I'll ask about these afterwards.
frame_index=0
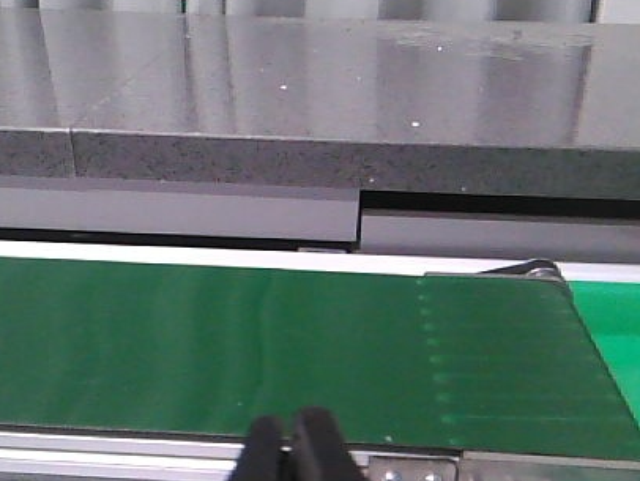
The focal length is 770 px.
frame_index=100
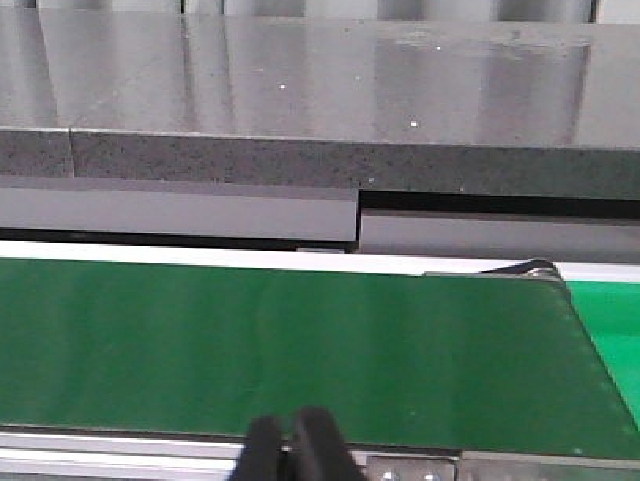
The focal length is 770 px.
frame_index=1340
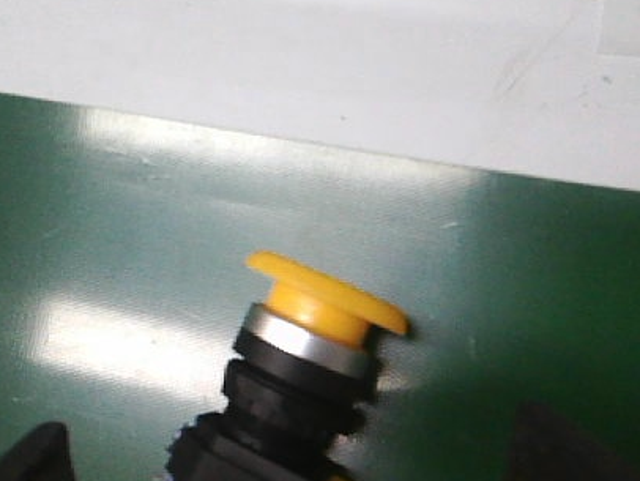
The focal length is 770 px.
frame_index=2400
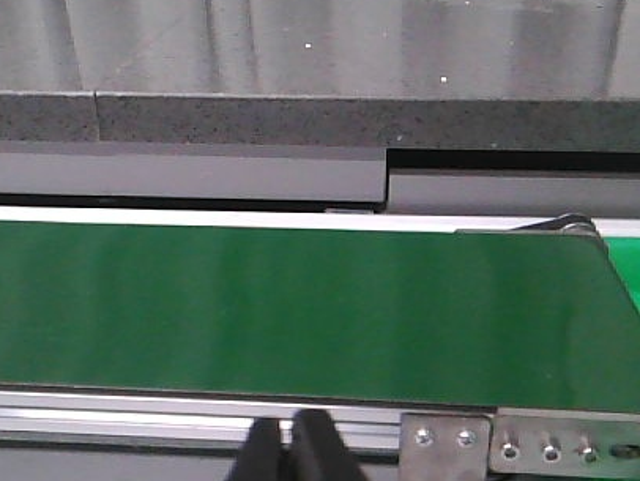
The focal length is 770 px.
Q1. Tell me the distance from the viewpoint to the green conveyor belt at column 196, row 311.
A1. 35.0 centimetres.

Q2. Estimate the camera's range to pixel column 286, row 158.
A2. 60.4 centimetres.

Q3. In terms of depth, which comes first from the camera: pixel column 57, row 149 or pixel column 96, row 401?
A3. Pixel column 96, row 401.

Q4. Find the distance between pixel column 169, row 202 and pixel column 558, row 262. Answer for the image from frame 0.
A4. 31.2 centimetres.

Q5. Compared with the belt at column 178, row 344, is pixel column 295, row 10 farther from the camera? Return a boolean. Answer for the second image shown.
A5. True

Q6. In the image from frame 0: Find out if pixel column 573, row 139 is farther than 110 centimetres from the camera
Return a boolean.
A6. False

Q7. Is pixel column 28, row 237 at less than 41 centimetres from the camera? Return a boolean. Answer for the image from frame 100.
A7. False

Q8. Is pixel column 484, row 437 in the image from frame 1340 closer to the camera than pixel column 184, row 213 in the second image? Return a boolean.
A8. True

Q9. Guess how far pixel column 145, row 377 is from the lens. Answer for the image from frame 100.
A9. 33.1 centimetres.

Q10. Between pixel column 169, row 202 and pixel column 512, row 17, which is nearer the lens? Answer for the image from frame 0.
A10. Pixel column 169, row 202.

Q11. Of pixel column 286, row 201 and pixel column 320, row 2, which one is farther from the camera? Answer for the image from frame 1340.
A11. Pixel column 320, row 2.

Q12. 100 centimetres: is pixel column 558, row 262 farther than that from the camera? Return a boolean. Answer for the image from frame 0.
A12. False

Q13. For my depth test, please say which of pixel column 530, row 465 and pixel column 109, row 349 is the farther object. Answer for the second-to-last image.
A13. Pixel column 109, row 349.

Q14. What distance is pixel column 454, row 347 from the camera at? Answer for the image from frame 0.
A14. 36.3 centimetres.

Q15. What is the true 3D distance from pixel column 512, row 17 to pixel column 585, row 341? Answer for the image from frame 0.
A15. 92.1 centimetres.

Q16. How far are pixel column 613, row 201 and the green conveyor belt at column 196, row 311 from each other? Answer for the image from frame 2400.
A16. 38.7 centimetres.

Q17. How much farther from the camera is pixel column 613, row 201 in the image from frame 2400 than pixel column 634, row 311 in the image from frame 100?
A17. 10.3 centimetres.

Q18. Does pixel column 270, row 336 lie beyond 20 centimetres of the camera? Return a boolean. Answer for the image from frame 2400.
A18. True

